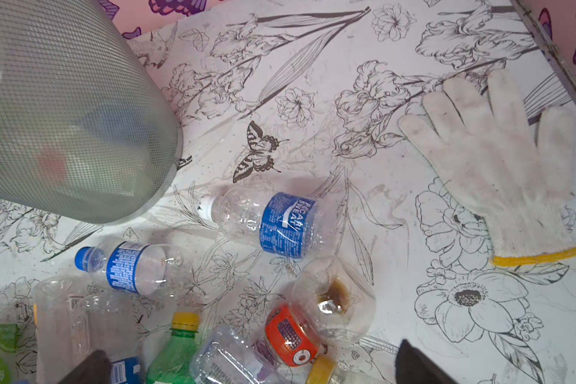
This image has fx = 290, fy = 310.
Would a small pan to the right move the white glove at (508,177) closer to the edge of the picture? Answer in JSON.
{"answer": "no"}

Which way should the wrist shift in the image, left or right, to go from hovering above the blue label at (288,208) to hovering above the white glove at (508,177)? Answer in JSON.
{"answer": "right"}

